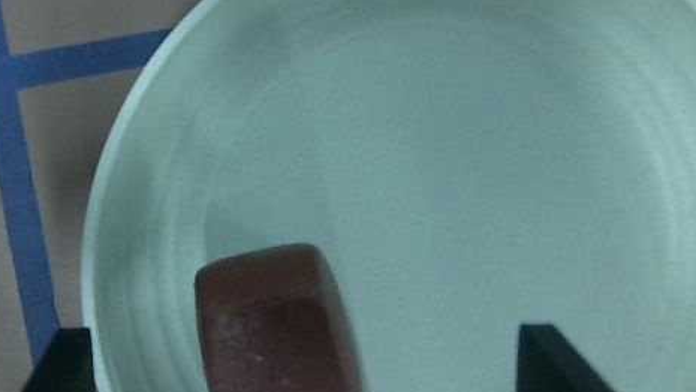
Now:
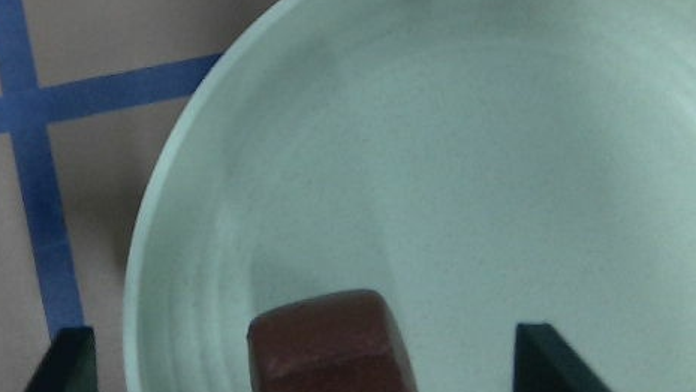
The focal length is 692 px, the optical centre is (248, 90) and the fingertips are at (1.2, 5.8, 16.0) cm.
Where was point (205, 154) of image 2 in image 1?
[162, 117]
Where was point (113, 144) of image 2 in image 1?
[80, 109]
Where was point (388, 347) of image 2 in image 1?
[316, 292]
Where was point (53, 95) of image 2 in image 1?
[24, 61]
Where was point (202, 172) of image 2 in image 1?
[159, 134]
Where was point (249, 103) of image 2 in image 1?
[203, 71]
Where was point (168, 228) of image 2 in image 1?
[125, 185]
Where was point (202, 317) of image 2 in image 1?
[159, 270]
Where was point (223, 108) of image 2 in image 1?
[179, 74]
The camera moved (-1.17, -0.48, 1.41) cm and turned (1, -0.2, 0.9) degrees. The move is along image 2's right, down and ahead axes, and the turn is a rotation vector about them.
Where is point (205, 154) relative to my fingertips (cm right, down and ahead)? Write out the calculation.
Same point in image 1: (162, 117)
Lens distortion: small
Corrected for the turn = (162, 117) rotated by (-1, 0.2, -0.9) degrees = (165, 130)
Disparity in x = 165 - 205 = -40 px
Pixels from centre = 165 - 248 = -83 px
Depth = (focal length * move right - pixels from centre * move ahead) / disparity = (692 * (-1.17) - (-83) * 1.41) / (-40) = (-809.64 - (-117.03)) / (-40) = -692.61 / (-40) = 17.3 cm
Right of the camera = (x - centre x) * depth / focal length = (205 - 248) * 17.3 / 692 = -1.1 cm
Down from the camera = (y - centre y) * depth / focal length = (154 - 90) * 17.3 / 692 = 1.6 cm
Offset = (right, down, depth) - fingertips = (-1.1, 1.6, 17.3) - (1.2, 5.8, 16.0) = (-2.3, -4.2, 1.3) cm
Between the fingers? no
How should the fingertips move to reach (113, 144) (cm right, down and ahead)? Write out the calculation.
Same point in image 1: (80, 109)
Lens distortion: small
Corrected for the turn = (80, 109) rotated by (-1, 0.2, -0.9) degrees = (83, 124)
Disparity in x = 83 - 113 = -30 px
Pixels from centre = 83 - 248 = -165 px
Depth = (focal length * move right - pixels from centre * move ahead) / disparity = (692 * (-1.17) - (-165) * 1.41) / (-30) = (-809.64 - (-232.65)) / (-30) = -576.99 / (-30) = 19.2 cm
Right of the camera = (x - centre x) * depth / focal length = (113 - 248) * 19.2 / 692 = -3.7 cm
Down from the camera = (y - centre y) * depth / focal length = (144 - 90) * 19.2 / 692 = 1.5 cm
Offset = (right, down, depth) - fingertips = (-3.7, 1.5, 19.2) - (1.2, 5.8, 16.0) = (-4.9, -4.3, 3.2) cm
Between the fingers? no
